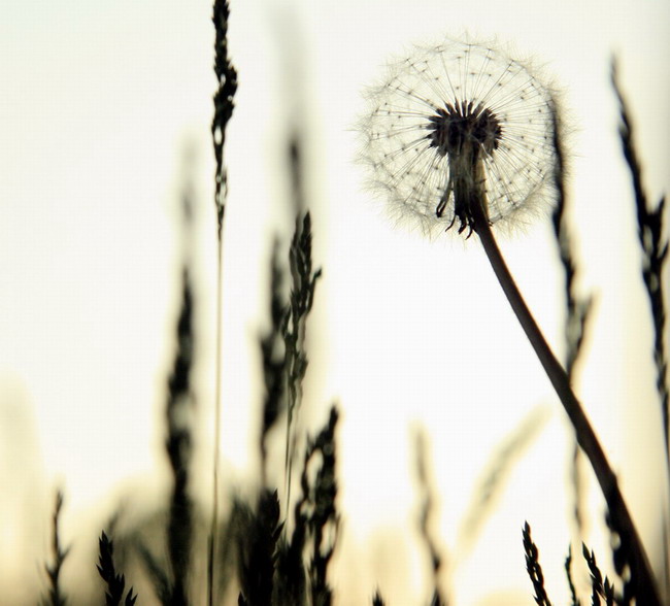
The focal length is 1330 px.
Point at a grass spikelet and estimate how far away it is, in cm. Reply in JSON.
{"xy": [648, 248], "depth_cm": 28.7}
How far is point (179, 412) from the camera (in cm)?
32.9
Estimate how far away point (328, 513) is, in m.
0.256
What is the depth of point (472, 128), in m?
0.376
